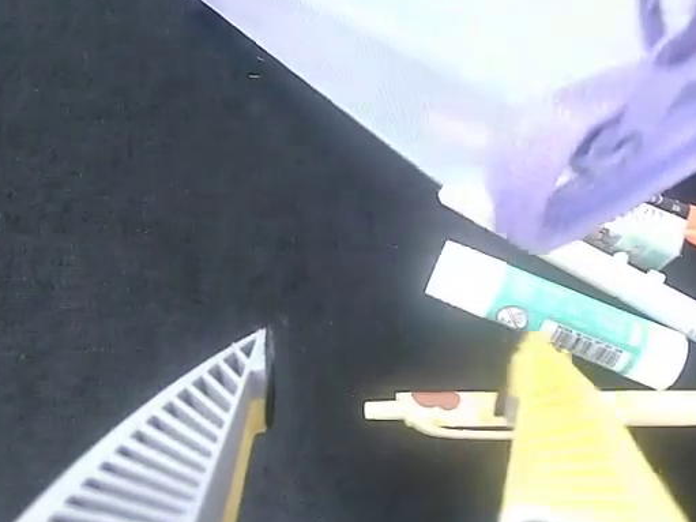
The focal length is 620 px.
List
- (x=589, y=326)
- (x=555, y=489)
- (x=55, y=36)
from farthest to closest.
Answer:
(x=55, y=36)
(x=589, y=326)
(x=555, y=489)

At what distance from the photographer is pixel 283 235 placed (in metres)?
0.237

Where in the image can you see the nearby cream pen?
[680, 408]

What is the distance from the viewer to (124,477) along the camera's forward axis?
83 mm

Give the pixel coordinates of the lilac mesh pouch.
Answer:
(463,51)

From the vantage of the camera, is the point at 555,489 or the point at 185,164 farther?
the point at 185,164

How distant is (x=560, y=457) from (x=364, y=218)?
0.154 metres

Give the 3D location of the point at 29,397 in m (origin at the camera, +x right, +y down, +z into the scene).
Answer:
(-0.107, 0.046, 0.208)

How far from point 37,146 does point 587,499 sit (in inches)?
9.54

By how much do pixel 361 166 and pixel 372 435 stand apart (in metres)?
0.106

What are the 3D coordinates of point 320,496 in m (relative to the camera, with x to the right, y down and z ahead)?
(-0.009, 0.074, 0.196)

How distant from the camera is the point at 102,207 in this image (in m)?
0.240

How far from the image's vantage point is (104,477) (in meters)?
0.082

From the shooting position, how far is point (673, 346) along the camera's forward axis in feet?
0.616

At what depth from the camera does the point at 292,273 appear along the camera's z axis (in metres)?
0.230

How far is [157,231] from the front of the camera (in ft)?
0.777

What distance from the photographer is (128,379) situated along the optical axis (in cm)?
21.2

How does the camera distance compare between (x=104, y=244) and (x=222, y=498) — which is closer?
(x=222, y=498)

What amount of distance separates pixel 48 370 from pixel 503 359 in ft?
0.514
